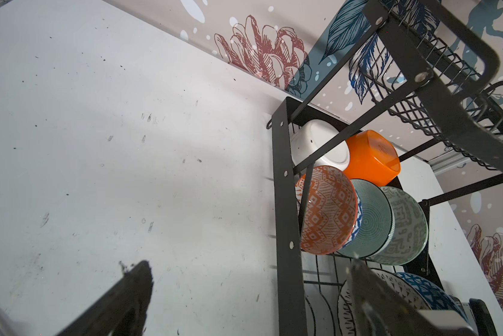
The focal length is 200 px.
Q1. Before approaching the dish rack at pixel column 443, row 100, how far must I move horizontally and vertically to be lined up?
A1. 148 millimeters right, then 52 millimeters up

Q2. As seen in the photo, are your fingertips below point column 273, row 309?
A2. no

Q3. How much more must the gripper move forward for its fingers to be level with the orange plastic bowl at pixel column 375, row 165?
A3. ~252 millimeters

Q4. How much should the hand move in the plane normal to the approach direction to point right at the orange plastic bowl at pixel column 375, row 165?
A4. 231 millimeters right, then 95 millimeters down

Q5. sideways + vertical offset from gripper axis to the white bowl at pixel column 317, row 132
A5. 125 millimeters right, then 43 millimeters down

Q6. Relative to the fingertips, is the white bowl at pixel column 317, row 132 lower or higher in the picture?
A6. higher

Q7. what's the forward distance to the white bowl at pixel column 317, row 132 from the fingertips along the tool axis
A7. ~273 millimeters

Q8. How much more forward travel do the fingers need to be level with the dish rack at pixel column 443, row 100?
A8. ~89 millimeters

